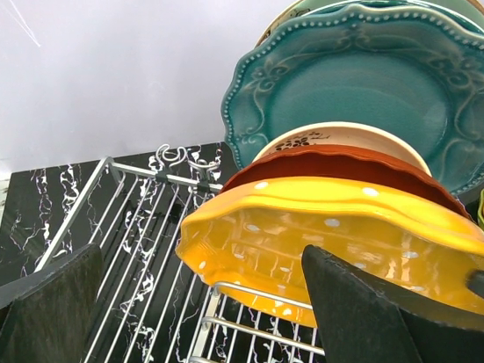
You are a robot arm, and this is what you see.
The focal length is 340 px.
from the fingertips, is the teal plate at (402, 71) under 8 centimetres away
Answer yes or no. No.
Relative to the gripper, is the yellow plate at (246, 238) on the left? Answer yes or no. No.
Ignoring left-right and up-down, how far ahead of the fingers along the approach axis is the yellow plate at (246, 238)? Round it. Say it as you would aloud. Five centimetres.
